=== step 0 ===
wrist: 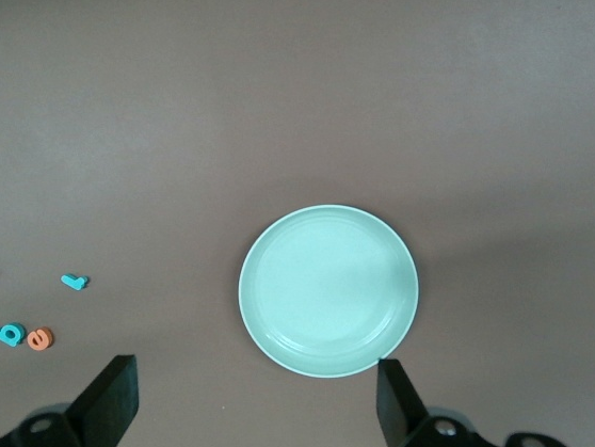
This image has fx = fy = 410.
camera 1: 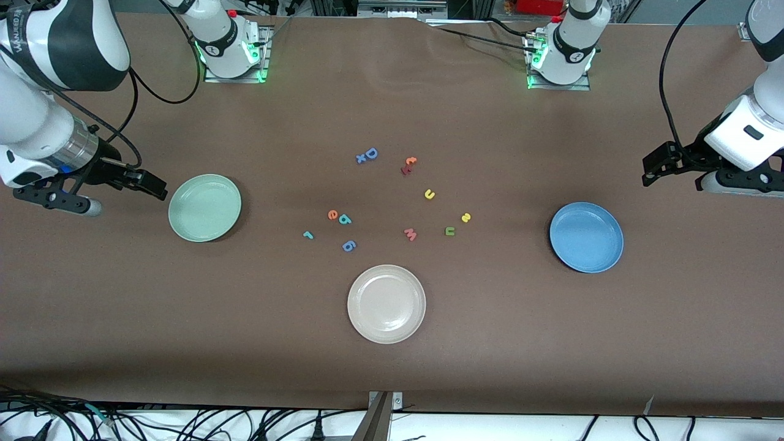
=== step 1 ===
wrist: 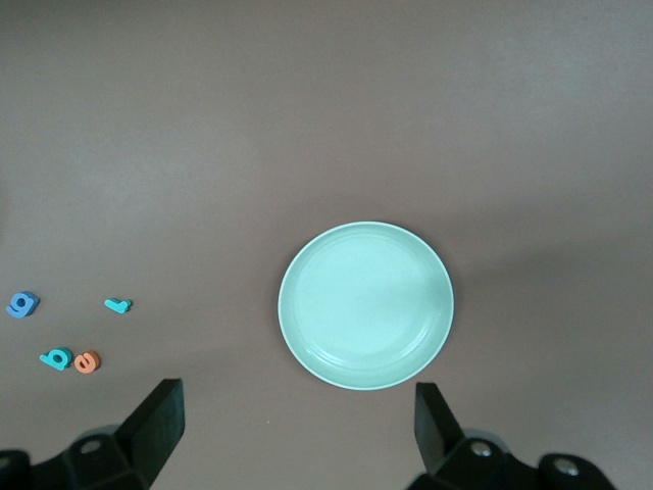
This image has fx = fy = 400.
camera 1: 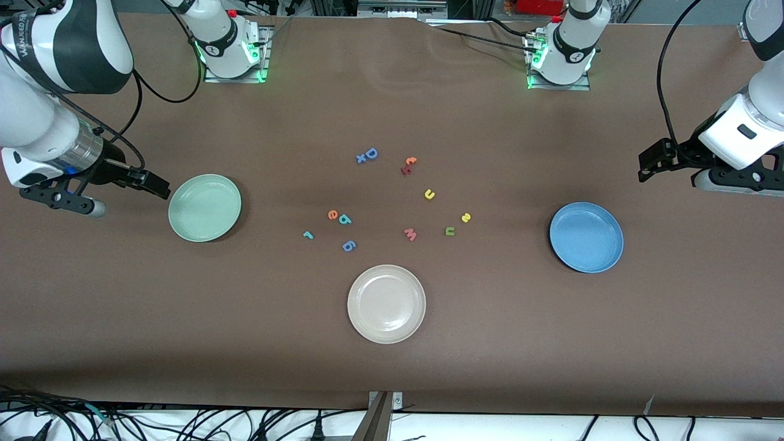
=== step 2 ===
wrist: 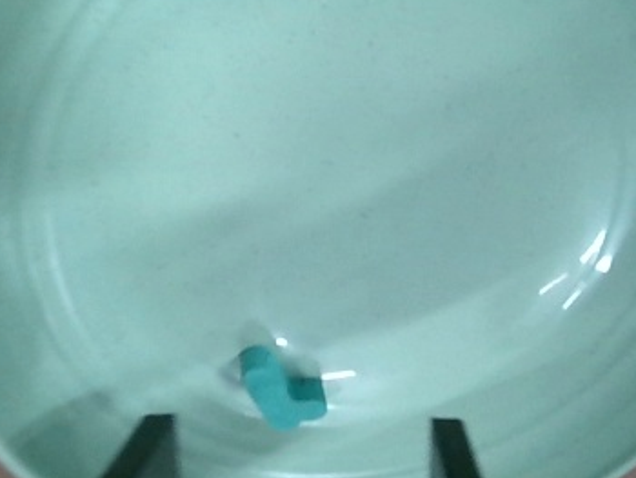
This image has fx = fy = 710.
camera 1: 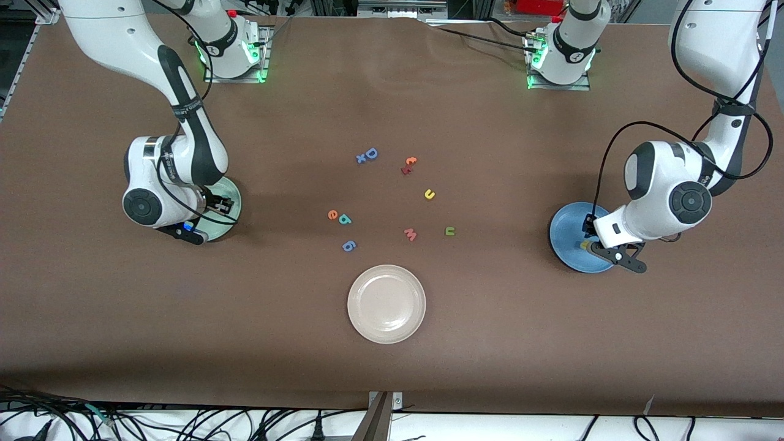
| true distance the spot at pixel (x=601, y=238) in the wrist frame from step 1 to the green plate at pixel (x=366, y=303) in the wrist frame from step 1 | 11.1 inches |
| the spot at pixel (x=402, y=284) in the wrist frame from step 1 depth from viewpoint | 18.1 inches |
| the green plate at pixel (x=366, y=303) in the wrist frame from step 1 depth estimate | 18.3 inches |
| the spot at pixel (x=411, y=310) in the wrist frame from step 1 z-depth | 18.3 inches |
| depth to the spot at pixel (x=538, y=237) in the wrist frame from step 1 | 17.8 inches |
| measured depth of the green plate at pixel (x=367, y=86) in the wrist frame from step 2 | 5.8 inches |
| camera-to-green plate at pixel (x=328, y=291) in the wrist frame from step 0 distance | 18.7 inches |
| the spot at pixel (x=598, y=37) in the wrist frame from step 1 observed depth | 16.4 inches |
